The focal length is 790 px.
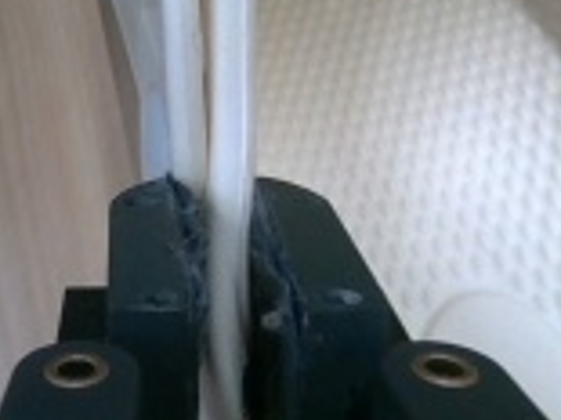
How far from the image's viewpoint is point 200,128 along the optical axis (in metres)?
0.09

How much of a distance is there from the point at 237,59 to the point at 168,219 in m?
0.02

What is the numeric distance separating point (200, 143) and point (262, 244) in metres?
0.01

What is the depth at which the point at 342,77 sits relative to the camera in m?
0.18

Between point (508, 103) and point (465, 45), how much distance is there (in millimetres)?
17

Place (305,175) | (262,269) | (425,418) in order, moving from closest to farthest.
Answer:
(425,418) < (262,269) < (305,175)

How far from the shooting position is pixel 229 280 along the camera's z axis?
0.303ft

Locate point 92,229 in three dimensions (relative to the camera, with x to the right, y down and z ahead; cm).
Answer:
(-4.1, 0.4, 16.7)

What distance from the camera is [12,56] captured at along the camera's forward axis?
0.617 ft

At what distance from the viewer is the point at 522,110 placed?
0.573 ft

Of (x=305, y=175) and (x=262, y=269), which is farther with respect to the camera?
(x=305, y=175)

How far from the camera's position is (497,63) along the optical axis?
0.18 metres

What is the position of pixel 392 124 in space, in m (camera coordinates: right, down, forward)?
(0.023, -0.018, 0.175)

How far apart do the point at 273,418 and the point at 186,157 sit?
0.03 meters

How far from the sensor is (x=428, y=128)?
0.17 metres

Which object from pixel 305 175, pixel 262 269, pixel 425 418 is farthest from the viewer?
pixel 305 175

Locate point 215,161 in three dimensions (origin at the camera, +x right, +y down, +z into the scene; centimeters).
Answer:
(-0.8, -0.6, 9.2)

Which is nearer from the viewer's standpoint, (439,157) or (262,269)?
(262,269)

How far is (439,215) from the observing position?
16.7cm

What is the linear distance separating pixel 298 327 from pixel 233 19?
0.04m

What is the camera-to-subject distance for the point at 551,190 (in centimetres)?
16.5

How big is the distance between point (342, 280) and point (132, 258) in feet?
0.07

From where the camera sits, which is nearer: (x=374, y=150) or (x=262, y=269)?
(x=262, y=269)
